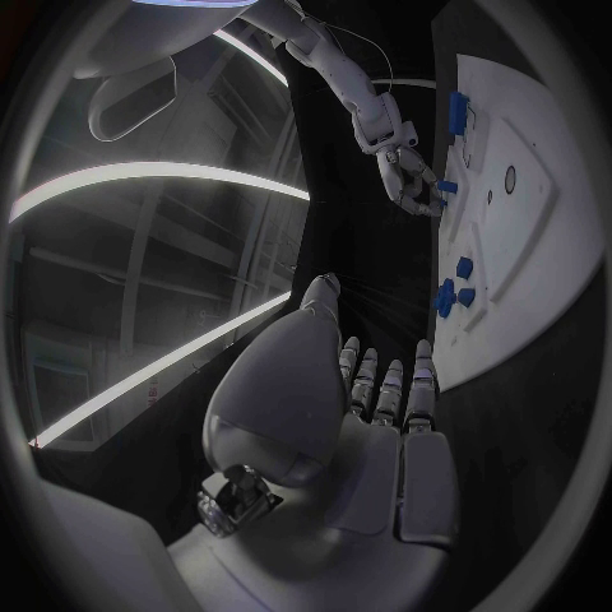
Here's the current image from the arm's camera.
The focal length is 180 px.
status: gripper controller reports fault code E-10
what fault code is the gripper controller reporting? the gripper controller is reporting fault code E-10.
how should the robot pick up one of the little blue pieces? gently, with a fingertip pinch
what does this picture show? it's a fisheye view past a robot hand, with a robot arm reaching toward a white surface that has small blue parts on it.
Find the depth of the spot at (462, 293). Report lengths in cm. 13.4
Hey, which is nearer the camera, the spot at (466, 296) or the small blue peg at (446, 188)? spot at (466, 296)
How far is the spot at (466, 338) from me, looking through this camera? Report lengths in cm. 13.9
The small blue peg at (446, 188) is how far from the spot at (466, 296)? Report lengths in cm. 16.1
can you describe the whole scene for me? a pale robot hand with jointed fingers fills the lower part of a round, fisheye view. on the right is a white surface with raised panels and some blue pieces, and another robot arm reaches toward it from above. the left side is dark and glassy with bright curved strips of light.
